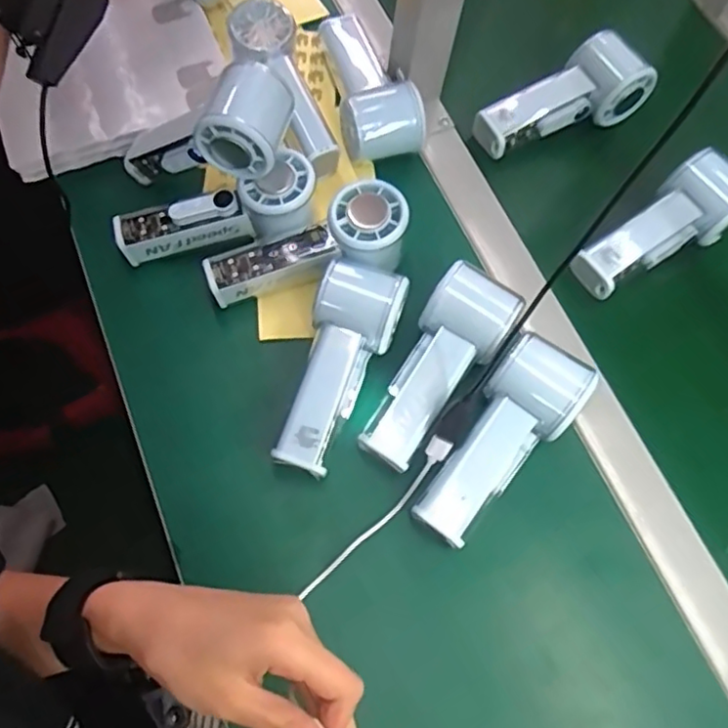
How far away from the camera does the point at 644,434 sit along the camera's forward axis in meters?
0.839

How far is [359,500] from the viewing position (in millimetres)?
435

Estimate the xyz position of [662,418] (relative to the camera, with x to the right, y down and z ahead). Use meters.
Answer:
(0.383, 0.071, 0.823)

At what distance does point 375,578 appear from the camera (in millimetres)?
418

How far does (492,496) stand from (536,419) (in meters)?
0.059

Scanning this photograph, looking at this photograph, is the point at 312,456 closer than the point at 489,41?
Yes

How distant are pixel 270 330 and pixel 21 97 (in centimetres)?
23.9

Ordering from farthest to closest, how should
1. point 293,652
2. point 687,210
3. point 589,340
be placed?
point 589,340, point 687,210, point 293,652

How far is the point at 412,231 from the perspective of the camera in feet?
1.893

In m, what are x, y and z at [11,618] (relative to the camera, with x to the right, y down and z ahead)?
(-0.220, 0.158, 0.378)

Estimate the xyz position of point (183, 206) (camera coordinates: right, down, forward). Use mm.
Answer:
(-135, -118, 462)

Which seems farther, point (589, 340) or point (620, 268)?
point (589, 340)

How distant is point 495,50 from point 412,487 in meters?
0.783

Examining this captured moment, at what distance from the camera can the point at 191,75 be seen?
0.550 m

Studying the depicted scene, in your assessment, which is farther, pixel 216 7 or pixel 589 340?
pixel 589 340

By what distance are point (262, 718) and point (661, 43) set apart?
0.772 meters

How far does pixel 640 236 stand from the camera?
502 millimetres

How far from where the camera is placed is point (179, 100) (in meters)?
0.539

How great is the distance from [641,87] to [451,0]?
19.3cm

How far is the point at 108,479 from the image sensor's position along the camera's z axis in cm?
121.1

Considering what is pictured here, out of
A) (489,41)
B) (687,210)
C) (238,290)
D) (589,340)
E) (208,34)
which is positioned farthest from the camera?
(489,41)

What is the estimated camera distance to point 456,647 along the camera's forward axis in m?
0.414

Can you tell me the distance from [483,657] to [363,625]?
81mm
